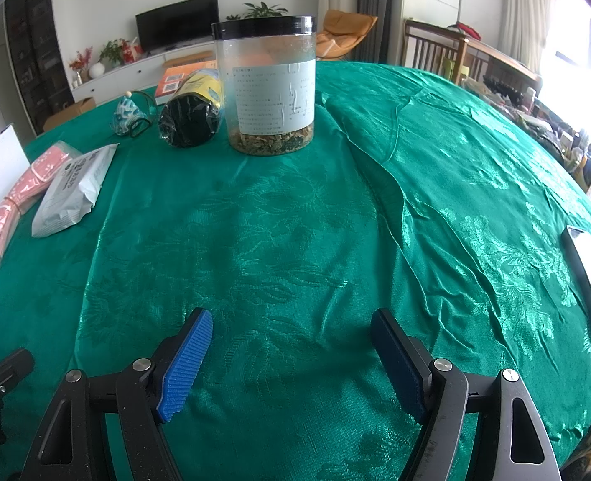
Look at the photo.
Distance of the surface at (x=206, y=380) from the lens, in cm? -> 10.0 centimetres
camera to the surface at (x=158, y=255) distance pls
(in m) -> 0.145 metres
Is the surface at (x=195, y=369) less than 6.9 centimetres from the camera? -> no
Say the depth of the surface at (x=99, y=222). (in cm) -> 16.6 centimetres
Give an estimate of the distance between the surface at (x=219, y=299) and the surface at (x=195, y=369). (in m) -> 0.044 metres
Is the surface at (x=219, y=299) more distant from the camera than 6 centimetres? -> yes
